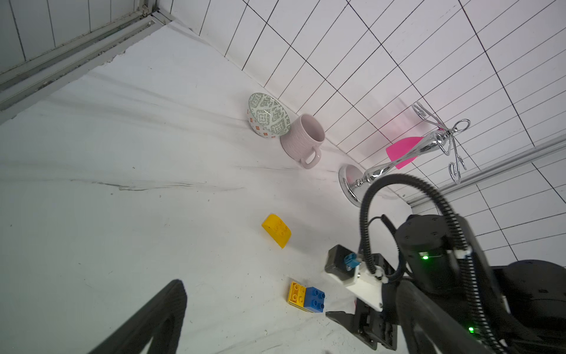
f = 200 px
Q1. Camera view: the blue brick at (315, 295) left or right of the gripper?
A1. right

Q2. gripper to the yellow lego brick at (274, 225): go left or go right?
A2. left

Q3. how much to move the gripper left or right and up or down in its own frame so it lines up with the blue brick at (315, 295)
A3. 4.2 centimetres to the right / 25.6 centimetres down

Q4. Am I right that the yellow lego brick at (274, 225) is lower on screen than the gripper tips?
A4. no

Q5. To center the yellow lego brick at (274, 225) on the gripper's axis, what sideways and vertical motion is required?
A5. 3.6 centimetres to the left / 17.2 centimetres down

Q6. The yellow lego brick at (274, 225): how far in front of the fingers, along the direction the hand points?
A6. approx. 25.3 centimetres

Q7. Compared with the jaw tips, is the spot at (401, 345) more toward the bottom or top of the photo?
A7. bottom

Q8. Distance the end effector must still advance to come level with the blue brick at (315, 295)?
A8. approx. 17.1 centimetres

